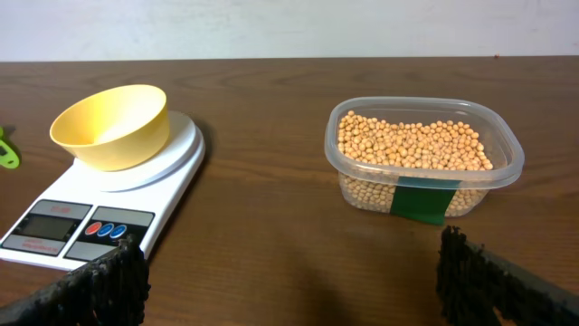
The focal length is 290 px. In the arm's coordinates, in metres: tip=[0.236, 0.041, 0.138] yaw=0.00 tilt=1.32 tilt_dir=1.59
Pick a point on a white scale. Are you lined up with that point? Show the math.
White scale: at (99, 206)
Where the gripper would land if it went straight down: below the picture
Gap right in the picture ≈ -0.203 m
Gap up in the picture ≈ 0.149 m
Picture right, in the arm's axes = (cos(yaw), sin(yaw)) = (cos(0.00), sin(0.00)) = (1.000, 0.000)
Picture up, in the arm's axes = (-sin(yaw), cos(yaw)) = (0.000, 1.000)
Move = gap right × picture right + gap up × picture up = -0.203 × (1.000, 0.000) + 0.149 × (0.000, 1.000) = (-0.203, 0.149) m
New position = tip + move = (0.236, 0.041) + (-0.203, 0.149) = (0.033, 0.190) m
Distance to move = √((-0.203)² + 0.149²) = 0.252 m
Lined up (within 0.02 m)? 0.252 ≥ 0.02, so no
